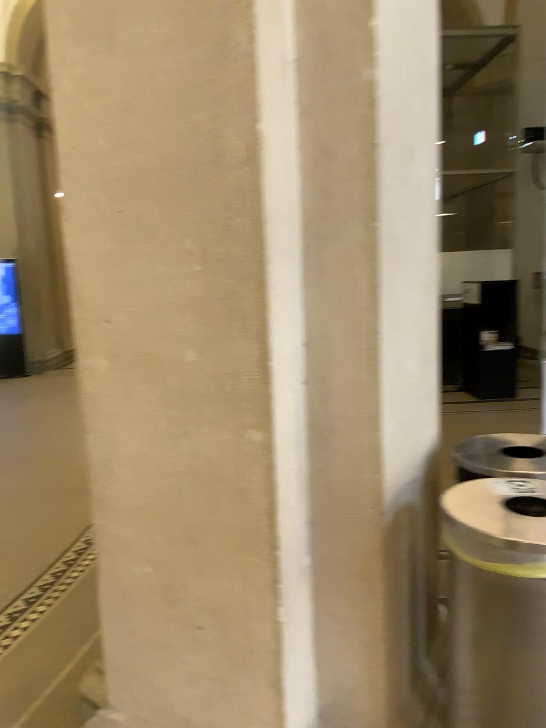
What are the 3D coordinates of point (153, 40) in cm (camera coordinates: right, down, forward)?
(-25, -66, 124)

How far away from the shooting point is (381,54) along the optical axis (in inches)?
50.5

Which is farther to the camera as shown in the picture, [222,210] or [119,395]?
[119,395]

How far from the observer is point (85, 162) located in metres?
1.38

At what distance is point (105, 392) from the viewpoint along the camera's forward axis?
1.45 metres

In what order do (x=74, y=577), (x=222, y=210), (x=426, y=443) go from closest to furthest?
(x=222, y=210), (x=426, y=443), (x=74, y=577)

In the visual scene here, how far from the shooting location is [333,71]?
1267 mm

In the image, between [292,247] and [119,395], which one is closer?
[292,247]

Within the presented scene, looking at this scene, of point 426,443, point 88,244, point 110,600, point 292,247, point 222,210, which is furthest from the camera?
point 426,443

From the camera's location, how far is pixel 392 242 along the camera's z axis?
1.36 meters

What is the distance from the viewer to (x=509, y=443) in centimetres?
176

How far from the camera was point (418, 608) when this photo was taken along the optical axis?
1673mm

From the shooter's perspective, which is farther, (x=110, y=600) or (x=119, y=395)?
(x=110, y=600)

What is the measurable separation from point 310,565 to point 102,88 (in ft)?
3.92

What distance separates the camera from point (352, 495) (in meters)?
1.40

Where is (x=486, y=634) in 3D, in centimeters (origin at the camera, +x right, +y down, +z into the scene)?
(49, 62, 138)

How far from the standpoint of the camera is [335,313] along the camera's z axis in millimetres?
1345

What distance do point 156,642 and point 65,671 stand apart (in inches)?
37.2

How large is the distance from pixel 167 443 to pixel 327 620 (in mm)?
585

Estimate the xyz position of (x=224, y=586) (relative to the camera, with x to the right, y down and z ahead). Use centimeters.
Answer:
(-11, 51, 138)

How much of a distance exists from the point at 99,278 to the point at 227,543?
67 centimetres

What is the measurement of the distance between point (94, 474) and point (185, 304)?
0.52m

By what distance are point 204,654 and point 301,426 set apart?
23.2 inches
